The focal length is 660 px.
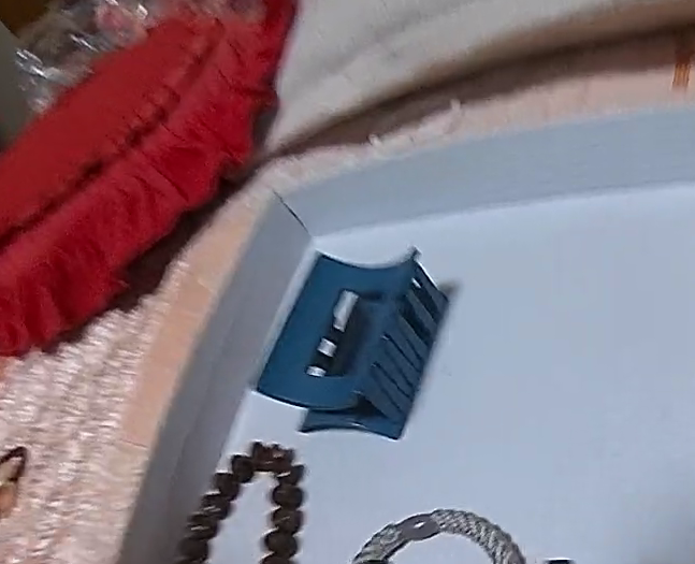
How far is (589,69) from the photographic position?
320 millimetres

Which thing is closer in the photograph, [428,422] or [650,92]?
[428,422]

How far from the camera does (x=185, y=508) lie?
0.243 metres

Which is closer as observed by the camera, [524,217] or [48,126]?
[524,217]

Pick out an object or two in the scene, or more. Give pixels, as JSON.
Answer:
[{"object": "brown bead bracelet", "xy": [241, 545]}]

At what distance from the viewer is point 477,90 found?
13.92 inches

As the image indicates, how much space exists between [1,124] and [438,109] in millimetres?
1605

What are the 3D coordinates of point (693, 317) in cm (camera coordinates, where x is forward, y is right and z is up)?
(19.3, 11.0, -0.8)

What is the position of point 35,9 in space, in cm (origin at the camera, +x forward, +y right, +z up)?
(124.9, -68.6, 61.7)

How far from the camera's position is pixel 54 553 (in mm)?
287

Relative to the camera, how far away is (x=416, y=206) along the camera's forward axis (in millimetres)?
295

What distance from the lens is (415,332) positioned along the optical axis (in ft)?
0.758

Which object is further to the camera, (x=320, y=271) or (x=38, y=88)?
(x=38, y=88)

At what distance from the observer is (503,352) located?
0.223m

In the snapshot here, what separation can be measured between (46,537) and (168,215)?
17.9 centimetres

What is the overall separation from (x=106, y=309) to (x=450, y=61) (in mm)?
252

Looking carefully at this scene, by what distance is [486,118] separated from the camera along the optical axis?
0.331 meters

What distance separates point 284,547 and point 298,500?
0.061ft
